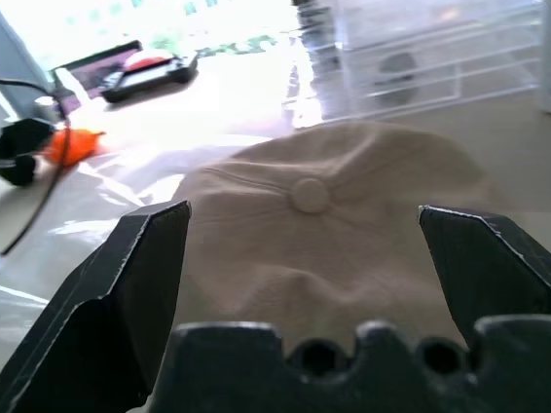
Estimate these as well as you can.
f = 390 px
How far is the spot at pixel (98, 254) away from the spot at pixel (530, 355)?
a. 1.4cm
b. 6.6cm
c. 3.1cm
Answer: b. 6.6cm
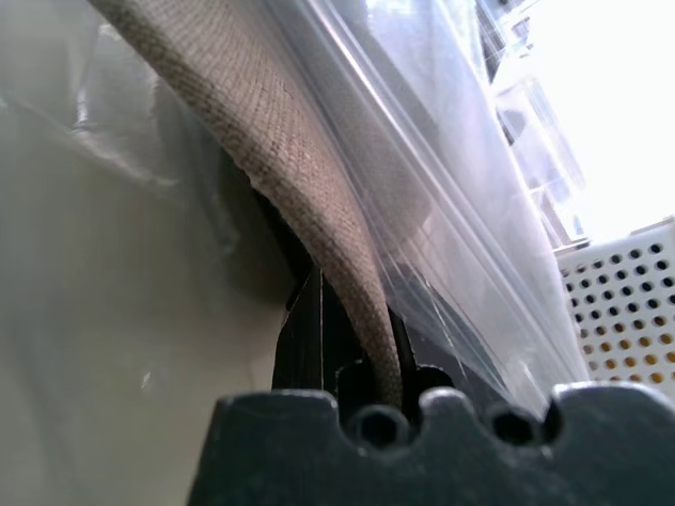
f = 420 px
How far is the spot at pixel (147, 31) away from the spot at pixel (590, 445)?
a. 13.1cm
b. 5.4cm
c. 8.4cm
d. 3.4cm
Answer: c. 8.4cm
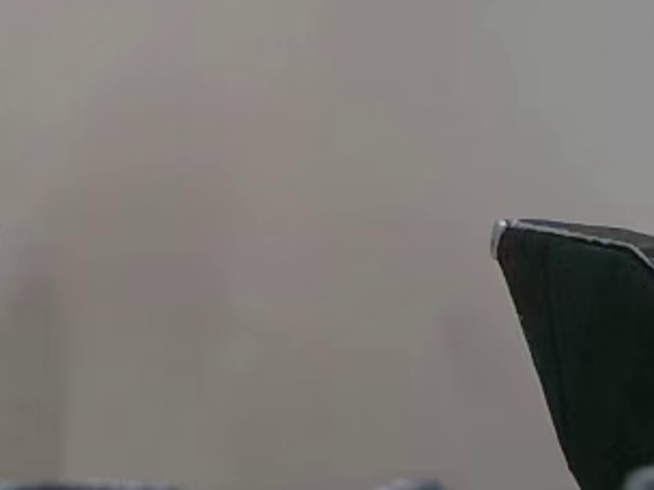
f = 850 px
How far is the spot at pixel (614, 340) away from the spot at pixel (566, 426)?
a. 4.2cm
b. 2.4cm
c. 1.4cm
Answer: c. 1.4cm
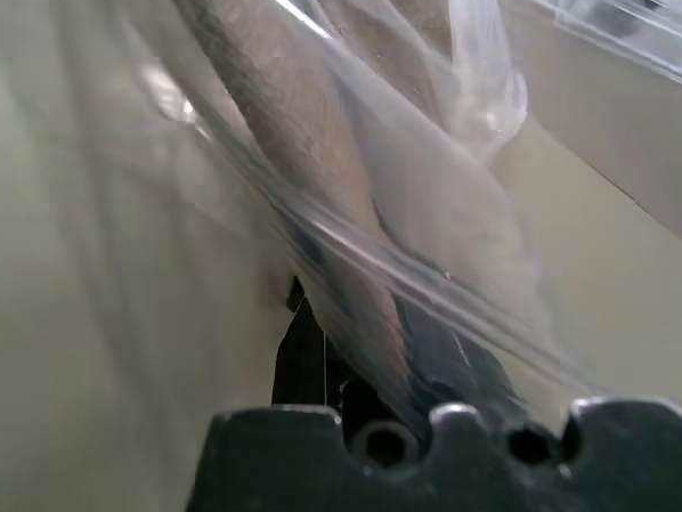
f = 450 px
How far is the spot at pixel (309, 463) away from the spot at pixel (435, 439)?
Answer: 1.6cm
